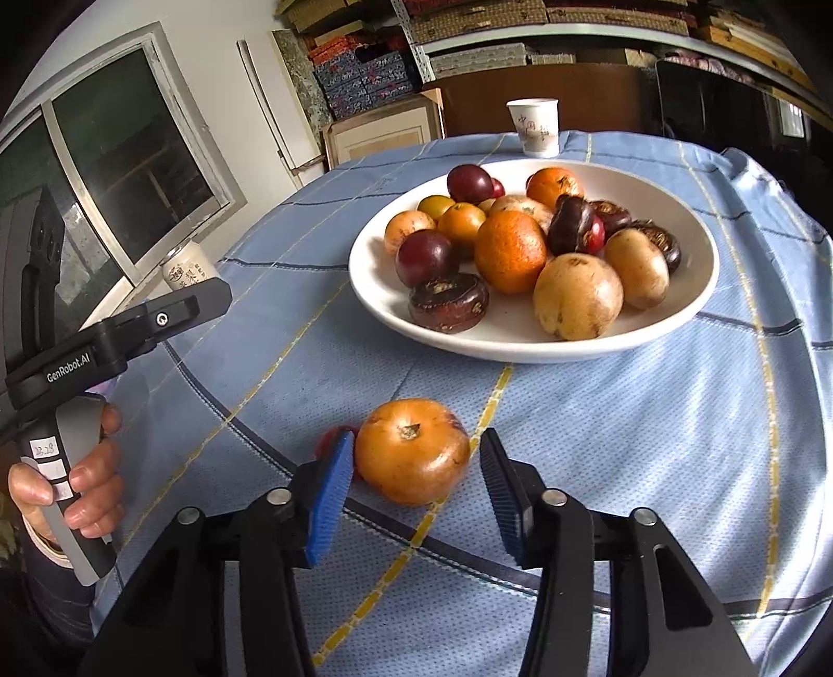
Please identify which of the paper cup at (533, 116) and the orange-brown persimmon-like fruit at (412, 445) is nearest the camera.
the orange-brown persimmon-like fruit
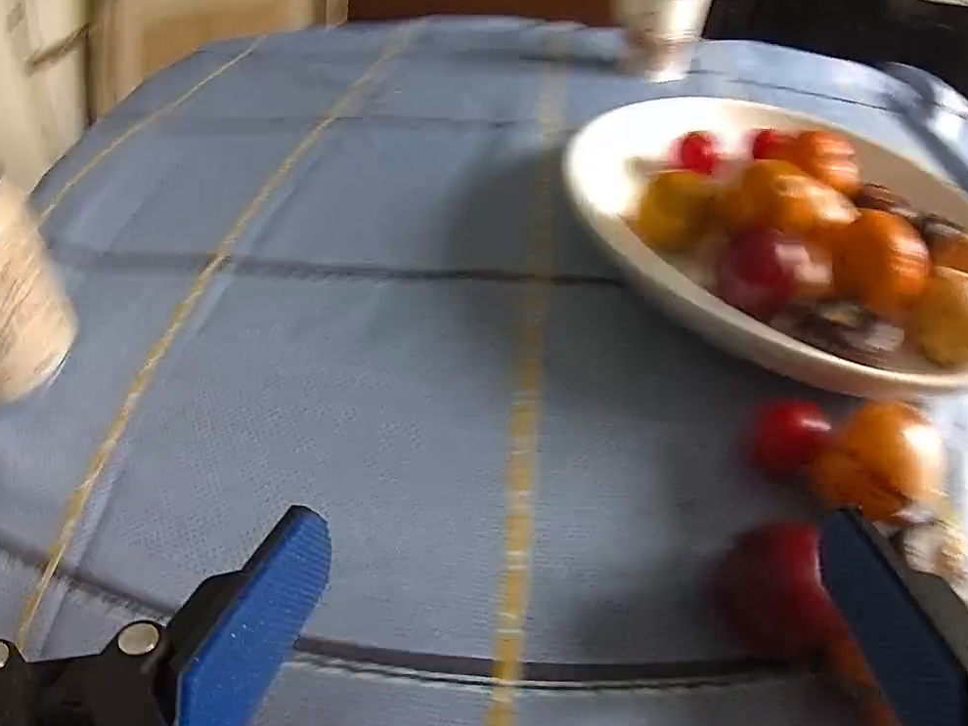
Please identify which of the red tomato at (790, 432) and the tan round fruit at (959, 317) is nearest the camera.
the red tomato
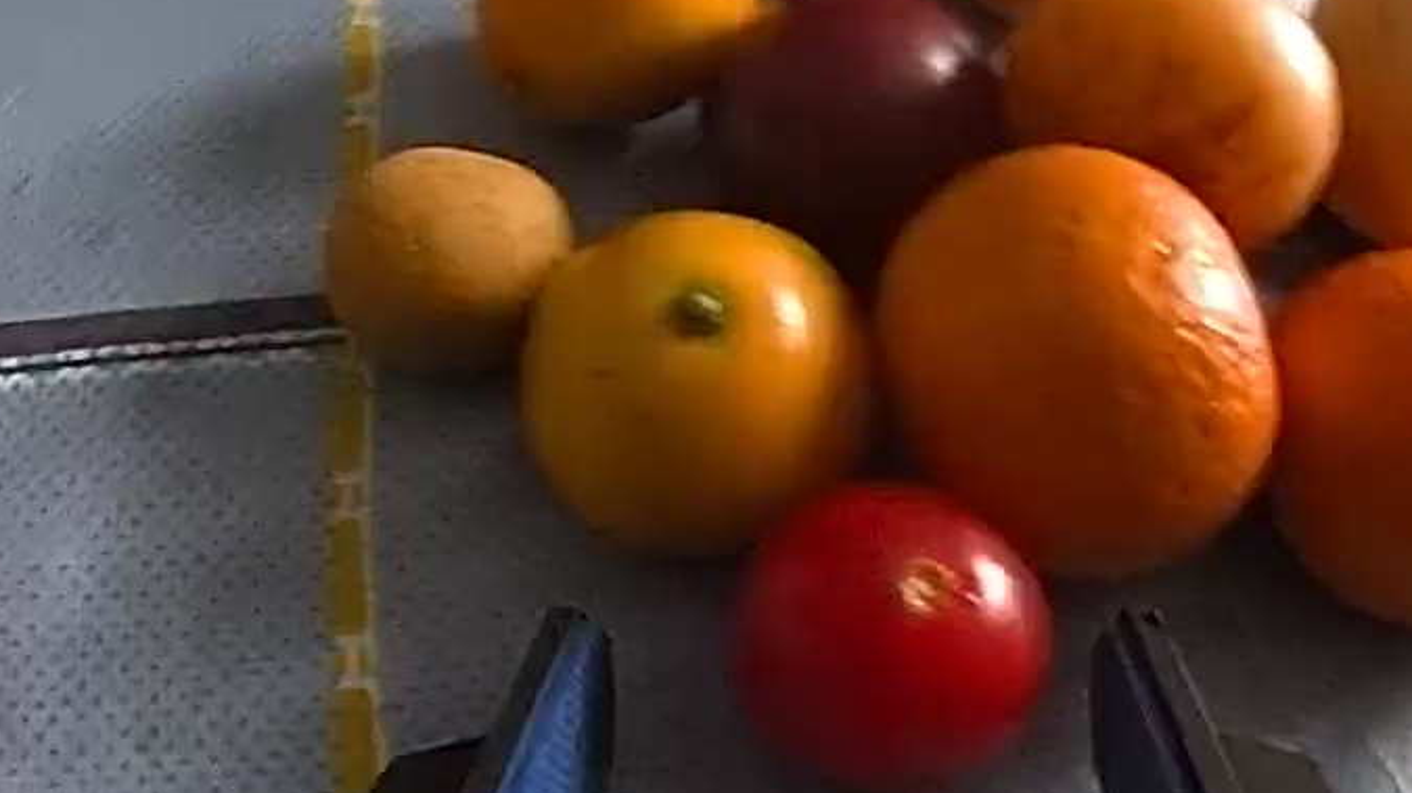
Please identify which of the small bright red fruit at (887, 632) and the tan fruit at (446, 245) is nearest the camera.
the small bright red fruit
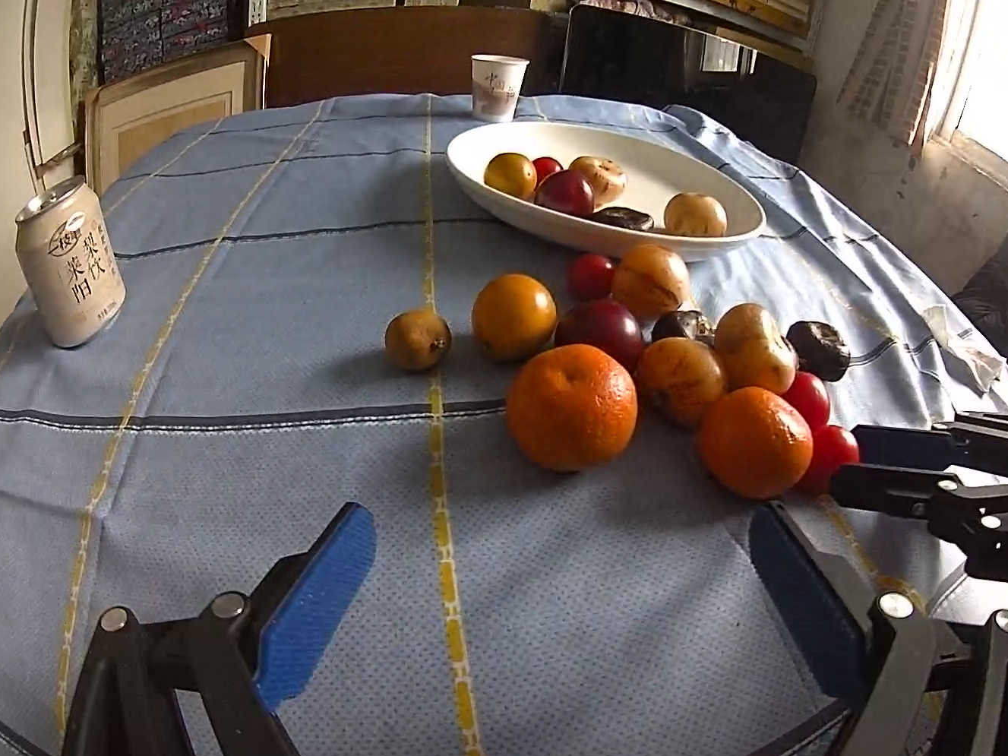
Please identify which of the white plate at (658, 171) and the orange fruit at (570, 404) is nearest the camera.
the orange fruit
